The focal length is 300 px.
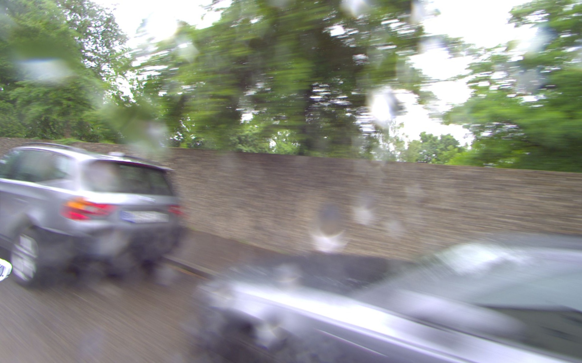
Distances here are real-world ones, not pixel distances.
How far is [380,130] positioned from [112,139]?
37.1 ft

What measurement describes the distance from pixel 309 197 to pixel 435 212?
2.48 meters

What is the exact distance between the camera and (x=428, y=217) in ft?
17.2

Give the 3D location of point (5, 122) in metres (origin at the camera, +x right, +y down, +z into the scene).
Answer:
(-16.20, -3.68, 16.89)

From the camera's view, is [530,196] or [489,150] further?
[489,150]

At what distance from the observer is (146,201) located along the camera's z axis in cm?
381

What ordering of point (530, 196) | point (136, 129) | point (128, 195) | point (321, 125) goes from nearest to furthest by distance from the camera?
point (128, 195), point (530, 196), point (321, 125), point (136, 129)

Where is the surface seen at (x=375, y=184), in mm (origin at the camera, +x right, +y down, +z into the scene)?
(1609, -84, 5776)

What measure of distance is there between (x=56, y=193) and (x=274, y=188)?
424 cm

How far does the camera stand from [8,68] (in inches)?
703

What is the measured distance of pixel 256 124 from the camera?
407 inches

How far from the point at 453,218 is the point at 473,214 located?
0.98ft

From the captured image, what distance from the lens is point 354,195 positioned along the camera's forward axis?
594cm

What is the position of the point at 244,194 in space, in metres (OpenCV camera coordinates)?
(-1.18, 0.13, 7.33)

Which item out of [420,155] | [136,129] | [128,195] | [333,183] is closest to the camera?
[128,195]

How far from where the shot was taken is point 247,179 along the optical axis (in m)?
7.33

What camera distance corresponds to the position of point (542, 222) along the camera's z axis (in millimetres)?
4462

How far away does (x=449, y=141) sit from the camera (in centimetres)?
4925

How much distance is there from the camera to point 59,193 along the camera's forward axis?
3.29m

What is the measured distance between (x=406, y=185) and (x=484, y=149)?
8202 millimetres

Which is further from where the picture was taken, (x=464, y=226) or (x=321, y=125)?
(x=321, y=125)

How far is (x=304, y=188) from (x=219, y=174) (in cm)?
259

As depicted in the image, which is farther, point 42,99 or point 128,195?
point 42,99
